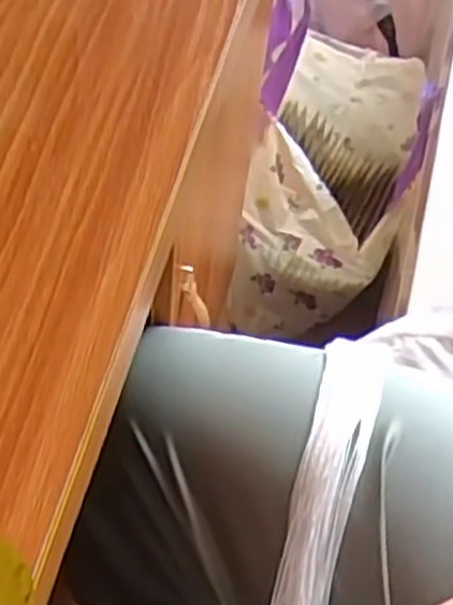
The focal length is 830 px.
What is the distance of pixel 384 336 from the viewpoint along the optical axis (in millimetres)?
617

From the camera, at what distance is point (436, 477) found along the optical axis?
1.378ft

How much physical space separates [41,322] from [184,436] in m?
0.247

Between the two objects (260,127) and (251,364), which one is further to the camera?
(260,127)

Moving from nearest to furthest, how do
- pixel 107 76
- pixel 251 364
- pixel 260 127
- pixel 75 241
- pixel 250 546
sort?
pixel 75 241, pixel 107 76, pixel 250 546, pixel 251 364, pixel 260 127

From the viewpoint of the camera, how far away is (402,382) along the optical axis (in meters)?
0.481

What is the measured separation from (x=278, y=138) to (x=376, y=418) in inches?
21.70

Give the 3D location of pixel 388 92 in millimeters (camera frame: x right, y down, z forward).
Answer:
(187, -242, 1019)

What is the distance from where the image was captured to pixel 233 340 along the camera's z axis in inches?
20.47

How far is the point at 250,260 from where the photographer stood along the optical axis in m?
1.031

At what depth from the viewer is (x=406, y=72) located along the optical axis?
1003mm

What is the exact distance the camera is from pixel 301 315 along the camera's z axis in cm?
107.7

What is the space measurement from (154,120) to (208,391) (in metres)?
0.243

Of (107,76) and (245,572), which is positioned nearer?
(107,76)

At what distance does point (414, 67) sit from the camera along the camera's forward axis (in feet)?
3.295

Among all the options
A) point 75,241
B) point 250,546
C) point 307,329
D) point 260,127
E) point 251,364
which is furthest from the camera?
point 307,329

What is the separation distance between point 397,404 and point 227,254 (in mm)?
579

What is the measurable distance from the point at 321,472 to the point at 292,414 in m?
0.057

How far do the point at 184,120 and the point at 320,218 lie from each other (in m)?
0.669

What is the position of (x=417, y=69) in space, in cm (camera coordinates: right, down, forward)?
(21.8, -26.6, 101.2)

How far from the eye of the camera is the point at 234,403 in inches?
19.08

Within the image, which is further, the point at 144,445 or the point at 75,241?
the point at 144,445

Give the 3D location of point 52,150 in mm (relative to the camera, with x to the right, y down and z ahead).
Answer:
(-55, -48, 265)
